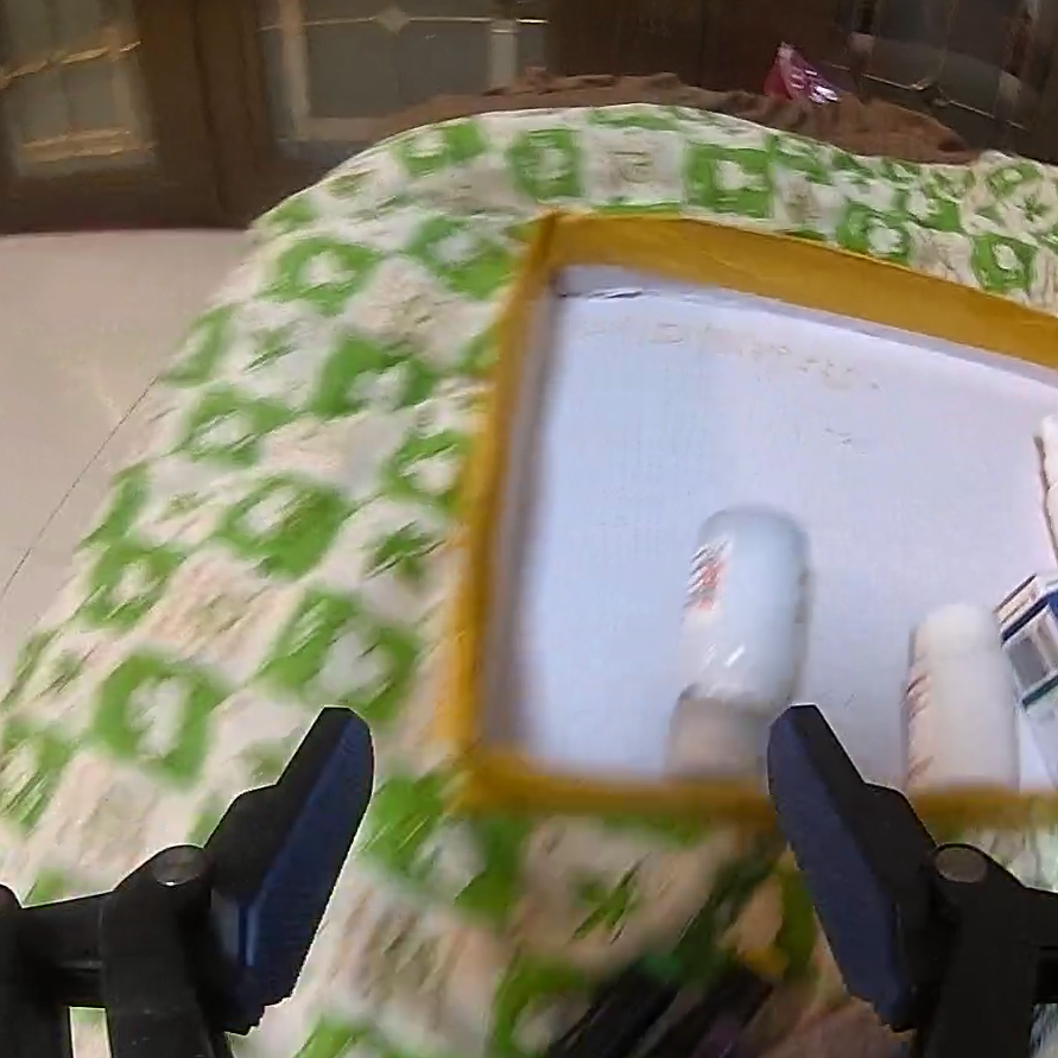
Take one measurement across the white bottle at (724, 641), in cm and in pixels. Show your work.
Physical size ≈ 3.8 cm
Edges: (680, 636), (803, 651)
Size in pixels = √((803 − 680)² + (651 − 636)²) = 124 px
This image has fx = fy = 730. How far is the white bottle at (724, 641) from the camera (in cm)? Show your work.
Distance = focal length × physical size ÷ size in pixels = 730 × 3.8 ÷ 124 = 22.4 cm
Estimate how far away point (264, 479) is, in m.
0.24
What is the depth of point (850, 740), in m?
0.21
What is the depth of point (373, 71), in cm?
102.6
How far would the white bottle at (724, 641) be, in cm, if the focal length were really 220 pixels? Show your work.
Distance = focal length × physical size ÷ size in pixels = 220 × 3.8 ÷ 124 = 6.7 cm
